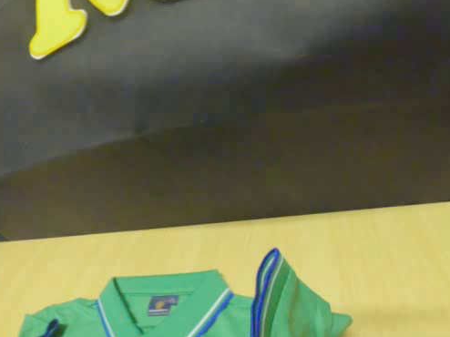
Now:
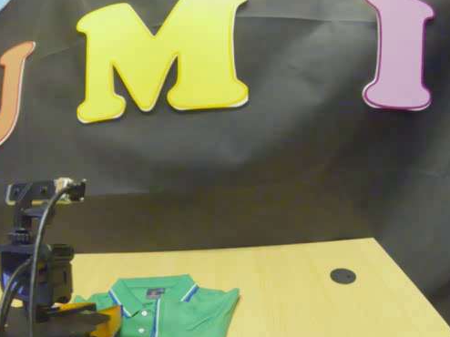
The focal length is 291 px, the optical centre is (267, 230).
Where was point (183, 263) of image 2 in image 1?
[213, 246]
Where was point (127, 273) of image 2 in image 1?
[127, 269]
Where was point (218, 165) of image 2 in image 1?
[251, 72]
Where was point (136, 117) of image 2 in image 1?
[103, 29]
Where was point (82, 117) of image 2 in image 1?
[35, 52]
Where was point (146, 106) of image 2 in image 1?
[114, 8]
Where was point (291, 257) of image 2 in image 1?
[392, 233]
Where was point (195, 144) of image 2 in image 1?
[203, 41]
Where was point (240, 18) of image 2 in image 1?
out of view
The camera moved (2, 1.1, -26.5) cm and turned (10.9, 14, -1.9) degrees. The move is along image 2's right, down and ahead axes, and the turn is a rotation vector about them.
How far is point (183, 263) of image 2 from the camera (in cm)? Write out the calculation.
Match in image 1: (213, 246)
Lens distortion: too large to triangulate
Depth ≈ 61.0 cm
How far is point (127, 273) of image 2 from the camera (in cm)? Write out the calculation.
Match in image 1: (127, 269)
Lens distortion: too large to triangulate
Depth ≈ 56.6 cm
